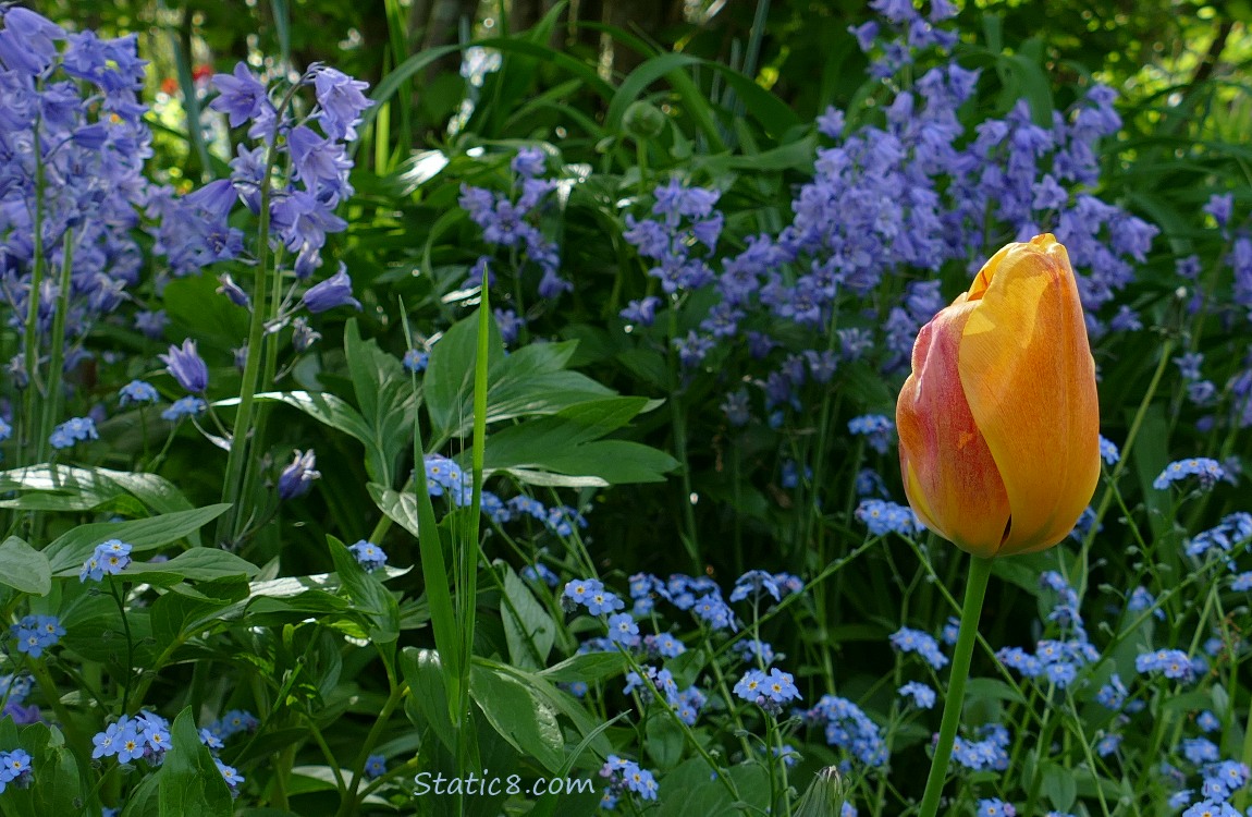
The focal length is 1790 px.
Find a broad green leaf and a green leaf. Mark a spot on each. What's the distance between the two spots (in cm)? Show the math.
Broad green leaf: pixel (506, 380), depth ≈ 77.2 cm
Green leaf: pixel (578, 444), depth ≈ 74.0 cm
Offset in the image plane ≈ 4.2 cm
Depth offset = 77.2 - 74.0 = 3.2 cm
Straight-line distance = √(offset in the image plane² + depth offset²) = √(4.2² + 3.2²) = 5.3 cm
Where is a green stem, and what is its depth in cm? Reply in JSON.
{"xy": [256, 355], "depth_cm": 70.8}
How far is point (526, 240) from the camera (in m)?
0.959
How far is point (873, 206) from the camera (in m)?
0.878
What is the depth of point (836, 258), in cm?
88.0
